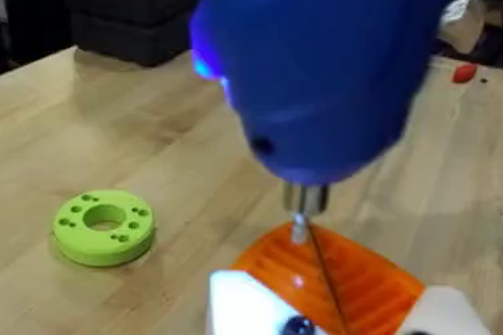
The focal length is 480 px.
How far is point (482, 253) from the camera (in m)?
0.449
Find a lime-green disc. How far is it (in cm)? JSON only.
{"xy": [102, 227], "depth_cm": 44.7}
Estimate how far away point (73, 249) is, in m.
0.401
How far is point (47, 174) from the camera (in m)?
0.516
